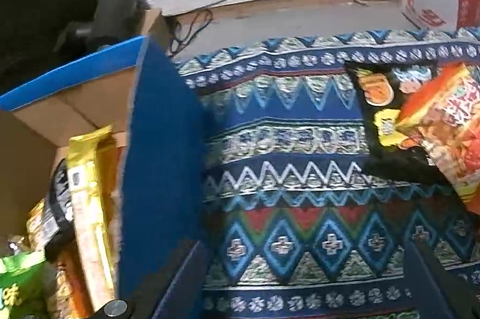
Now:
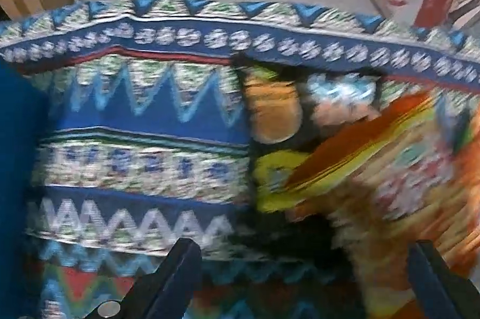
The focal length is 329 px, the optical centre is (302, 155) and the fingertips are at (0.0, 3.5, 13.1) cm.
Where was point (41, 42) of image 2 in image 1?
[194, 77]
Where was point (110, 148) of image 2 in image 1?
[275, 129]
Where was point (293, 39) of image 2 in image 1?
[375, 52]
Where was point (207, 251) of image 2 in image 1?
[349, 184]
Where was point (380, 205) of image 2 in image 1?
[449, 120]
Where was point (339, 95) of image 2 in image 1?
[411, 77]
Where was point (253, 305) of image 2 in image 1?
[383, 217]
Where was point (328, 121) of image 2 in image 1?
[409, 90]
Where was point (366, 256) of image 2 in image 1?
[450, 160]
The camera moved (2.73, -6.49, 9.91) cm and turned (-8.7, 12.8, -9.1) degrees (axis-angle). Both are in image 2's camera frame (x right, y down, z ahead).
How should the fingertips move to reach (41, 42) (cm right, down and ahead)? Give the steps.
In image 1: (194, 77)
Lens distortion: too large to triangulate
Depth by eye ≈ 16.6 cm
Right of the camera ≈ -18.4 cm
Down from the camera ≈ -8.0 cm
From the fingertips = (right, down, depth) - fingertips = (-18.4, -8.0, 16.6) - (0.0, 3.5, 13.1) = (-18.4, -11.5, 3.5) cm
Between the fingers? no
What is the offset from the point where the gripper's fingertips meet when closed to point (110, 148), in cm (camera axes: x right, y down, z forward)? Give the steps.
In image 1: (275, 129)
Lens distortion: too large to triangulate
Depth by eye ≈ 15.2 cm
Right of the camera ≈ -10.1 cm
Down from the camera ≈ -0.4 cm
From the fingertips = (right, down, depth) - fingertips = (-10.1, -0.4, 15.2) - (0.0, 3.5, 13.1) = (-10.1, -3.9, 2.1) cm
Between the fingers? no
